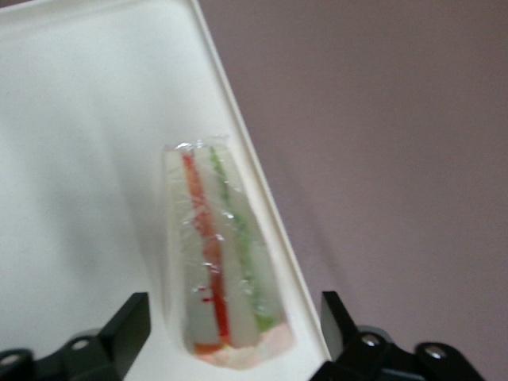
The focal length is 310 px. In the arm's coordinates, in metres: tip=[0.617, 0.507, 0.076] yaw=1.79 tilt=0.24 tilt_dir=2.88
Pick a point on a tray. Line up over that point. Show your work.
Tray: pixel (88, 159)
Going straight down, the gripper lands at: (235, 282)
Gap right in the picture ≈ -0.109 m
Gap up in the picture ≈ 0.085 m
Picture right, in the arm's axes = (cos(yaw), sin(yaw)) = (cos(1.79), sin(1.79)) = (-0.217, 0.976)
Picture up, in the arm's axes = (-sin(yaw), cos(yaw)) = (-0.976, -0.217)
Move = gap right · picture right + gap up · picture up = -0.109 · (-0.217, 0.976) + 0.085 · (-0.976, -0.217) = (-0.059, -0.125) m
New position = tip + move = (0.617, 0.507) + (-0.059, -0.125) = (0.558, 0.382) m
Length of the move = √((-0.059)² + (-0.125)²) = 0.138 m
Lined up already (within 0.02 m)? 0.138 ≥ 0.02, so no
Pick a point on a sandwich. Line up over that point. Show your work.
Sandwich: pixel (221, 265)
Going straight down, the gripper lands at: (235, 282)
Gap right in the picture ≈ -0.009 m
Gap up in the picture ≈ 0.010 m
Picture right, in the arm's axes = (cos(yaw), sin(yaw)) = (cos(1.79), sin(1.79)) = (-0.217, 0.976)
Picture up, in the arm's axes = (-sin(yaw), cos(yaw)) = (-0.976, -0.217)
Move = gap right · picture right + gap up · picture up = -0.009 · (-0.217, 0.976) + 0.010 · (-0.976, -0.217) = (-0.008, -0.011) m
New position = tip + move = (0.617, 0.507) + (-0.008, -0.011) = (0.609, 0.496) m
Length of the move = √((-0.008)² + (-0.011)²) = 0.014 m
Lined up already (within 0.02 m)? 0.014 < 0.02, so yes
